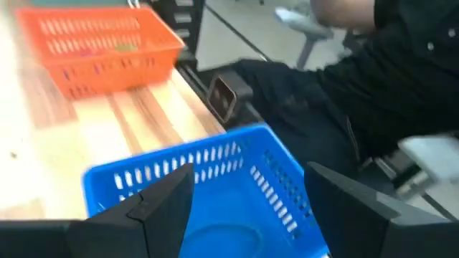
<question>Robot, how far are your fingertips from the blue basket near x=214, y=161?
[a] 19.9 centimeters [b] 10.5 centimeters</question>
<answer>b</answer>
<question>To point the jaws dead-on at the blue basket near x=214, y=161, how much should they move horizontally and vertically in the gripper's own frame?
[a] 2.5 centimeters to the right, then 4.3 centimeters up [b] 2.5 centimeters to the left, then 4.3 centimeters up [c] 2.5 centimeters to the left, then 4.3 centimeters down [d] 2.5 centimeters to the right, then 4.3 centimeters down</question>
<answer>c</answer>
